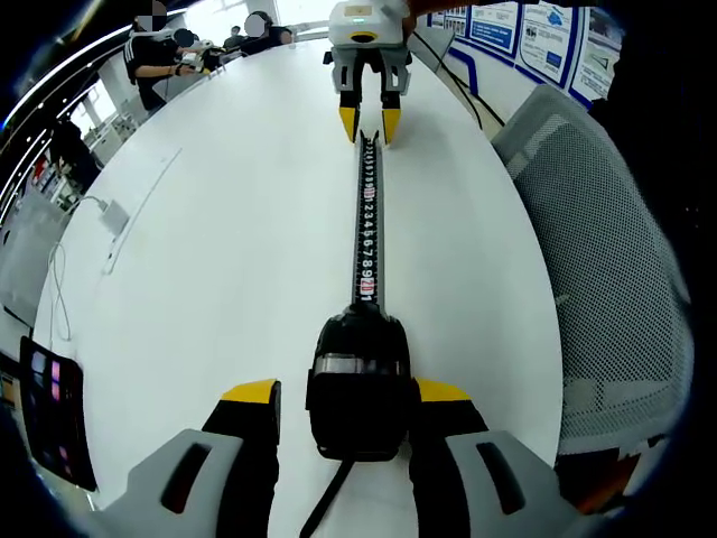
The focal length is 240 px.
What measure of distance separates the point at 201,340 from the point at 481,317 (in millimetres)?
260

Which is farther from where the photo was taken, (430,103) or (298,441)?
(430,103)

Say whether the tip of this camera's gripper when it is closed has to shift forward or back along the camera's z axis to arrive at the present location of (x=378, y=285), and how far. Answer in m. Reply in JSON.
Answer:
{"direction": "forward", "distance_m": 0.085}

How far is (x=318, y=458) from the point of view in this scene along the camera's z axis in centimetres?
14.0

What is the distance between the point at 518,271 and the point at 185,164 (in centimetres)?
53.4

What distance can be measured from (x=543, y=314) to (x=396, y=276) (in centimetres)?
16.6

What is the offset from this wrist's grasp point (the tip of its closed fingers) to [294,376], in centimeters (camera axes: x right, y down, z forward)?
(-5.1, 2.5, 5.9)

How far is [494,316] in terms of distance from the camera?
18.8 centimetres

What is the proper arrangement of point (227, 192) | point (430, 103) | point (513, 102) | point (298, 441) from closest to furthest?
point (298, 441)
point (227, 192)
point (430, 103)
point (513, 102)

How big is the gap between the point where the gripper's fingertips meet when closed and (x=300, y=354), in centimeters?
8.2

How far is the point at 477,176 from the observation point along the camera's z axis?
0.861 feet

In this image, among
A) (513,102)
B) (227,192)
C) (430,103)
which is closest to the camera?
(227,192)

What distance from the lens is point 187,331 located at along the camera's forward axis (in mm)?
189

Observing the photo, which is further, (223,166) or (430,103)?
(430,103)

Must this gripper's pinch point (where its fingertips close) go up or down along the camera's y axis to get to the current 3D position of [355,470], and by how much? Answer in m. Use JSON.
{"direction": "down", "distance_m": 0.084}

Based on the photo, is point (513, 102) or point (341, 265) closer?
point (341, 265)

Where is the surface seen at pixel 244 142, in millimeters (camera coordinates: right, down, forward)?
(-180, -217, 324)

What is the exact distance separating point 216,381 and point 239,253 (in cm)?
12.8

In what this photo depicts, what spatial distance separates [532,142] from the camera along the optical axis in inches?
9.41

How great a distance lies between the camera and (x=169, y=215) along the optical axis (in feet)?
0.856

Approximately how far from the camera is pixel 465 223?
0.231m

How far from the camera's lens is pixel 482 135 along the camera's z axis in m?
0.307

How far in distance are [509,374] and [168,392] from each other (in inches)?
12.72

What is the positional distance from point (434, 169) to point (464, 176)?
0.041 metres

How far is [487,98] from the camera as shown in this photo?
1.701 meters

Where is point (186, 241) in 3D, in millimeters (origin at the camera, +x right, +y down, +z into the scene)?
(-203, -38, 236)

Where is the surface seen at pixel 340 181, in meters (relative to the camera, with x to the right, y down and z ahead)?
(-0.015, -0.107, 0.261)
